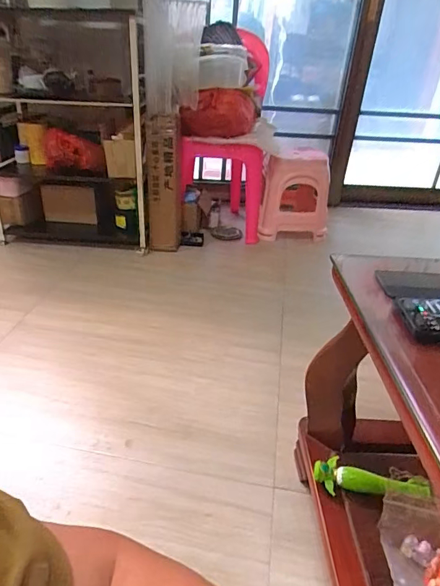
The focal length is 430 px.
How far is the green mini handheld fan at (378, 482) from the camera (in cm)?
73.5
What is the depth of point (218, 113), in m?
1.71
